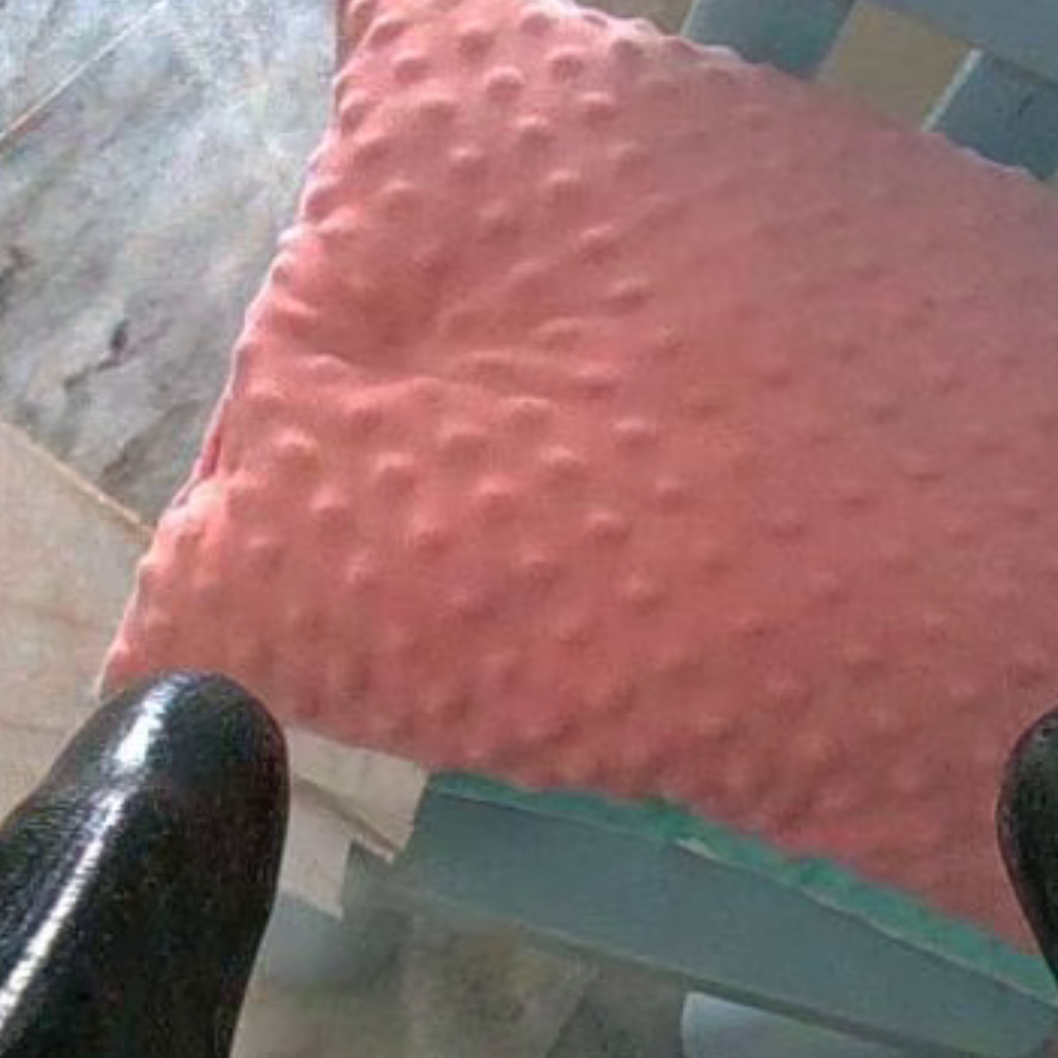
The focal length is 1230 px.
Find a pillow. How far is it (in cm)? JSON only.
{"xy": [696, 439], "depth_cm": 31.4}
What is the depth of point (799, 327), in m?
0.324
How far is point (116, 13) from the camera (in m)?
0.871
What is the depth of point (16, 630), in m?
0.716
